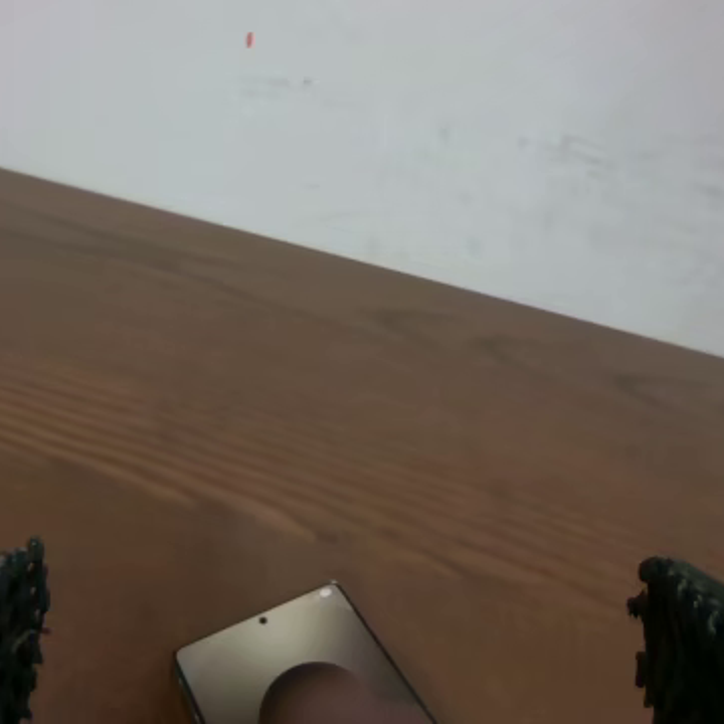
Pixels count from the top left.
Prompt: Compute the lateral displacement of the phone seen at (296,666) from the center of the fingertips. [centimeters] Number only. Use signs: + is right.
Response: -2.3

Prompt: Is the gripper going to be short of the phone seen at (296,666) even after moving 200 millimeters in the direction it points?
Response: Nope

